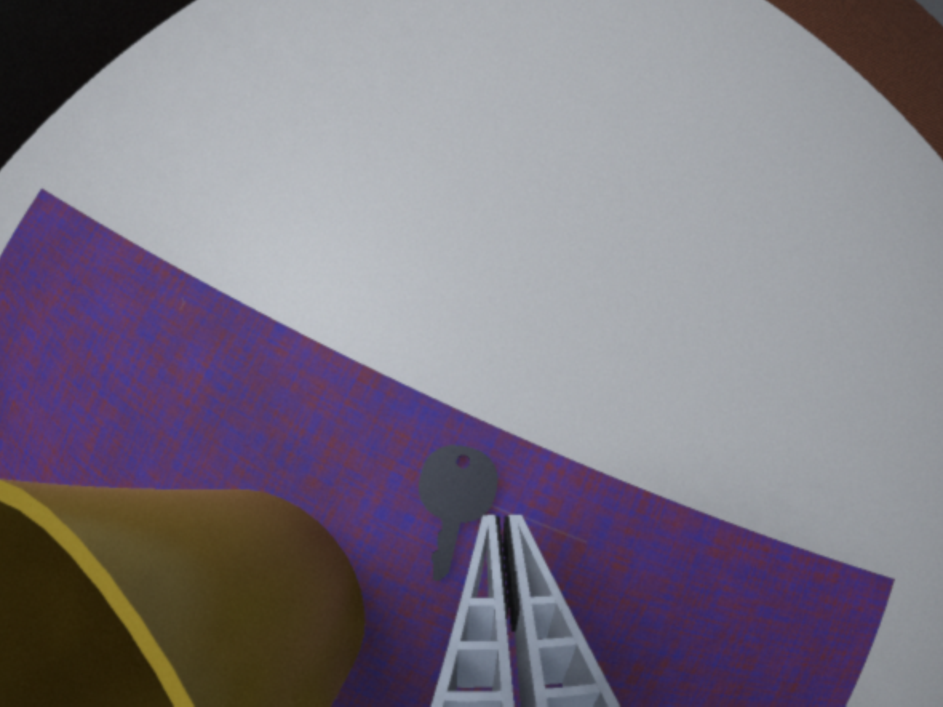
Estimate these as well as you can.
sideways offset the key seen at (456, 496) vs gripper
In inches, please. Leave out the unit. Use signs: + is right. -0.4
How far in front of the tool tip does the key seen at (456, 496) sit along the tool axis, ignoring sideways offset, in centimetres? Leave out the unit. 2.8
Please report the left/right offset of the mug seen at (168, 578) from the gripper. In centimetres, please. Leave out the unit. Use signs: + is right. -4.9
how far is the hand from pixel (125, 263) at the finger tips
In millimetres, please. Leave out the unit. 169
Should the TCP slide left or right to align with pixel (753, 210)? right
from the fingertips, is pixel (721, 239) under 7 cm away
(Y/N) N
